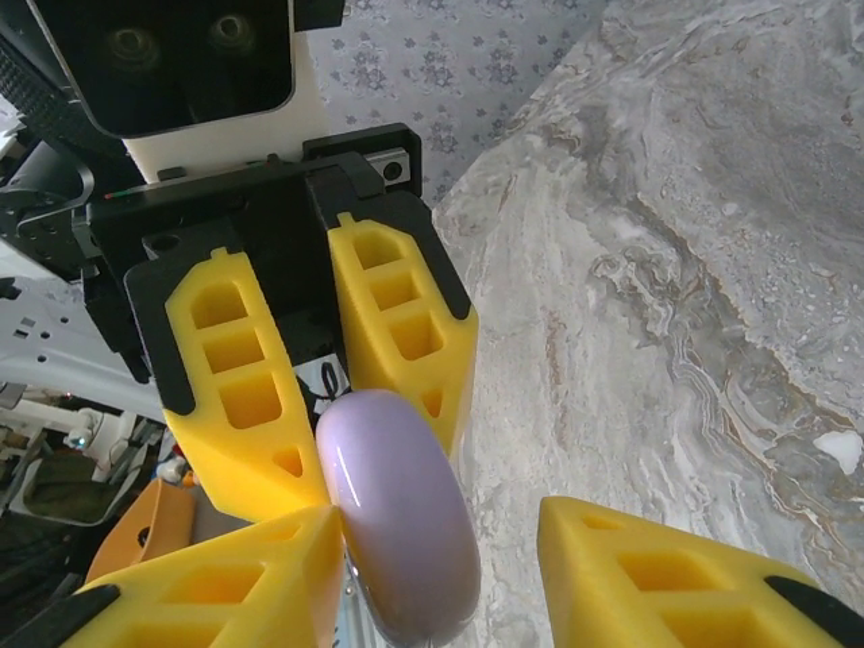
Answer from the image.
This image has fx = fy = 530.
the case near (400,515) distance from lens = 84 millimeters
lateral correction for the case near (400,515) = left: 6 millimeters
